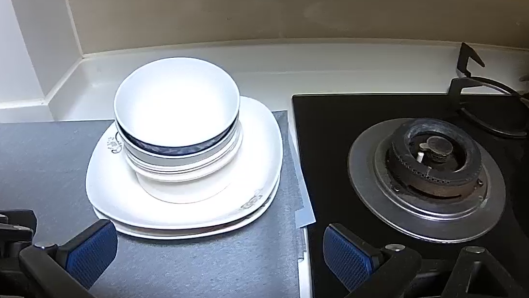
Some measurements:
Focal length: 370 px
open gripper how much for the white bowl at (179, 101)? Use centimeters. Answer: 11.8 cm
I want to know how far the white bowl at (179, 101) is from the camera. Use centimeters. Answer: 35.1 cm
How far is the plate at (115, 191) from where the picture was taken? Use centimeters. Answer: 37.1 cm
